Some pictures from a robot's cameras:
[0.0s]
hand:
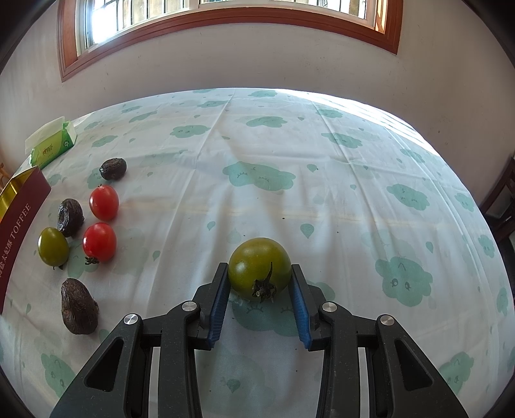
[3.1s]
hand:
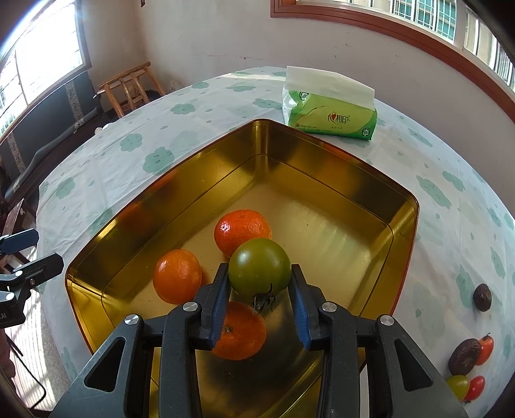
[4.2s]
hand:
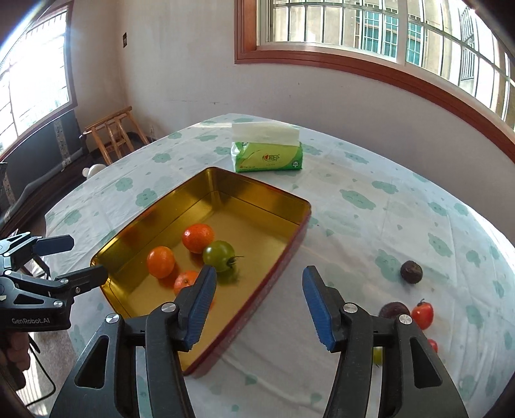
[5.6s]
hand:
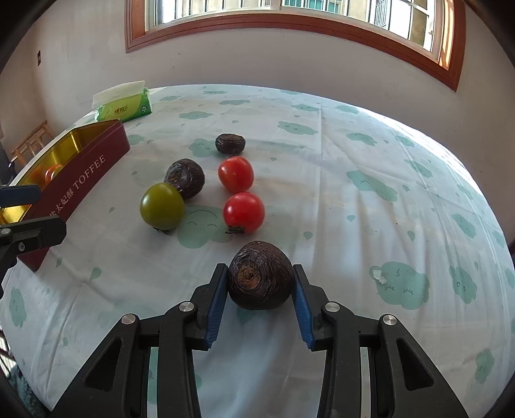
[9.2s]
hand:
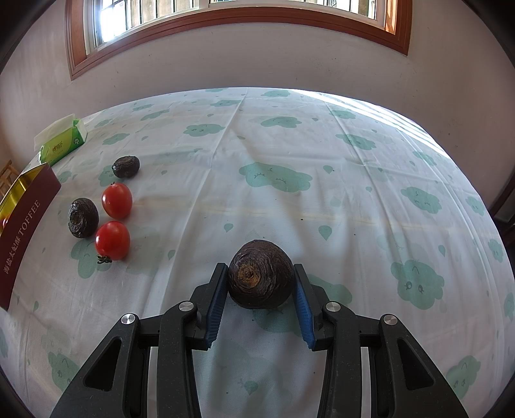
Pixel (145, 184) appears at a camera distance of seven inches.
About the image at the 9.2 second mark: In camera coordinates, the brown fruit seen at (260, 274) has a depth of four inches.
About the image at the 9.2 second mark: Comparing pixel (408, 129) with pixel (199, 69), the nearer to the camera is pixel (408, 129).
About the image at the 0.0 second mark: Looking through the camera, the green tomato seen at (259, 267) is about four inches away.
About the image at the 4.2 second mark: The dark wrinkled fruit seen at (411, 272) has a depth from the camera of eight inches.
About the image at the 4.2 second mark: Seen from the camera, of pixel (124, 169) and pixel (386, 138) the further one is pixel (386, 138).
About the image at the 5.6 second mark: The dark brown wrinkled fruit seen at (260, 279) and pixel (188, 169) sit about five inches from each other.
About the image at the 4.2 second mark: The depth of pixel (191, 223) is eleven inches.
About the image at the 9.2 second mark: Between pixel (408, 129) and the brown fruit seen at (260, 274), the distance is nineteen inches.
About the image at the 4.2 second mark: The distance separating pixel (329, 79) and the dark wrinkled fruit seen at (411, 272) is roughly twenty-nine inches.
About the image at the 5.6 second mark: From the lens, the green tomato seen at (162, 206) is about five inches away.
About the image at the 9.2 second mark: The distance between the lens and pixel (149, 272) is five inches.
